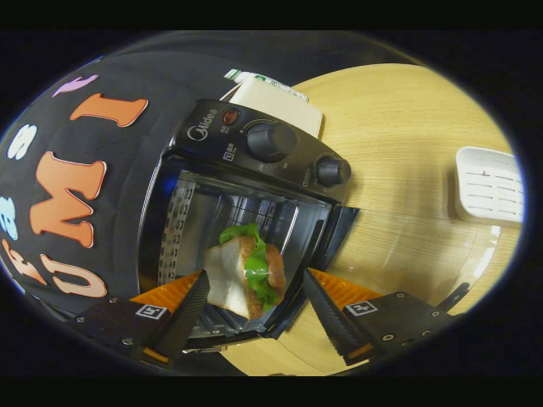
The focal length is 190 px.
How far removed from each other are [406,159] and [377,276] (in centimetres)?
14.3

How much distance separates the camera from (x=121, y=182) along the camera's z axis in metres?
0.439

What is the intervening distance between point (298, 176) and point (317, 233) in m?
0.083

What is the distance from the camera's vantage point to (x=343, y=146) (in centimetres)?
23.0

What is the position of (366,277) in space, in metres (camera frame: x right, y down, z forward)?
(0.101, 0.086, 0.160)

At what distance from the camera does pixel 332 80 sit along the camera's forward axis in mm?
286

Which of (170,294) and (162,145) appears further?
(162,145)

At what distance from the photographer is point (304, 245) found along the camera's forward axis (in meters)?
0.207

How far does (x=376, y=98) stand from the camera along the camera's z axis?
0.196m

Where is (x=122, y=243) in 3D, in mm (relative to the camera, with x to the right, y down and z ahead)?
(-507, 155, 468)

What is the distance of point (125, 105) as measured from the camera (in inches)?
14.75

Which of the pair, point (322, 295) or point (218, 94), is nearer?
point (322, 295)

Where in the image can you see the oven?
[228,220]

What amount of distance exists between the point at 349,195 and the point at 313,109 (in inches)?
7.07

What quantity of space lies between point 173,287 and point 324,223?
16.5 cm

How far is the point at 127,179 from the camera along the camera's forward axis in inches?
17.72

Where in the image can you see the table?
[396,141]

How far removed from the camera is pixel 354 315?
0.215ft

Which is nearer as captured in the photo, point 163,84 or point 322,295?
point 322,295
